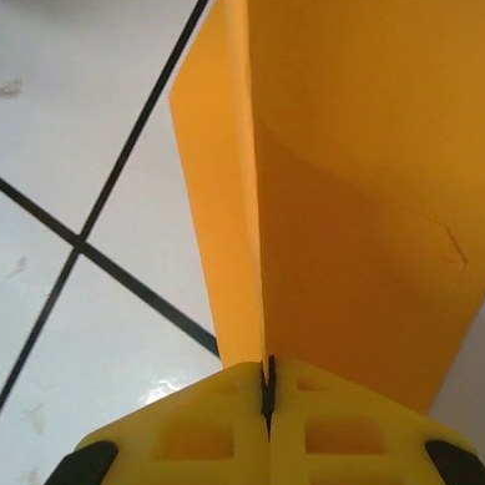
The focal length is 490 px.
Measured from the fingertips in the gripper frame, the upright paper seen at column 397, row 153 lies 0.03 m right, 0.03 m up and 0.04 m forward.
